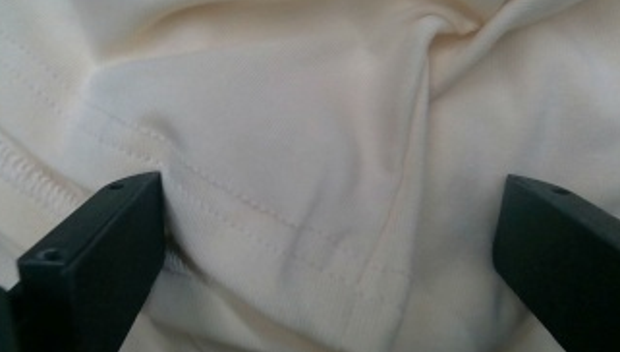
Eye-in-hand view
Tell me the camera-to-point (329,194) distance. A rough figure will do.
roughly 3 inches

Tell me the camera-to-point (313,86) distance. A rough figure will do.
roughly 4 inches

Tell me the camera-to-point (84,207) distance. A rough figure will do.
roughly 3 inches

